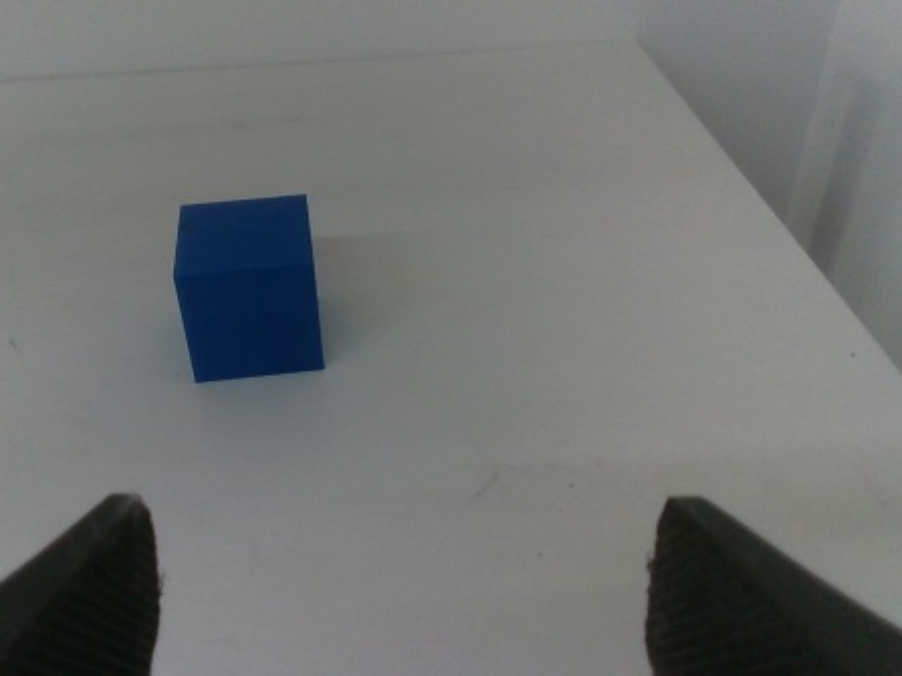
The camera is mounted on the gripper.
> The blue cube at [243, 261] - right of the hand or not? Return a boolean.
false
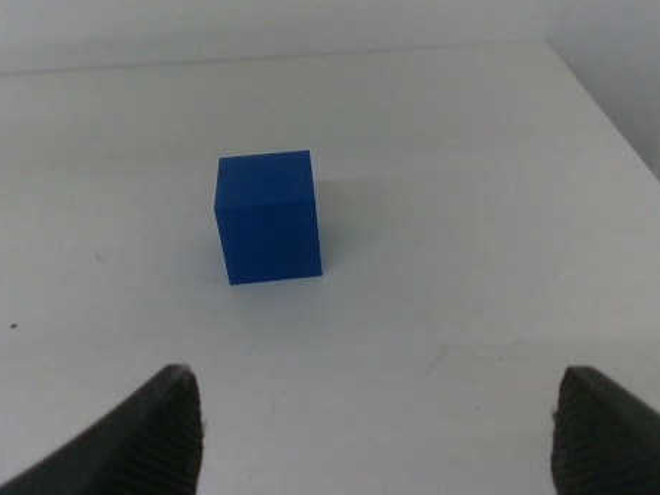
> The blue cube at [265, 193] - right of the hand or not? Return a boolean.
false
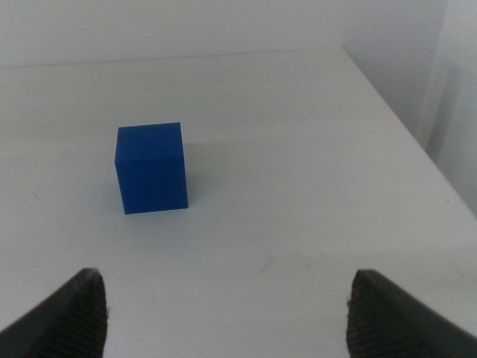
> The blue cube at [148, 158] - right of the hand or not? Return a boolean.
false
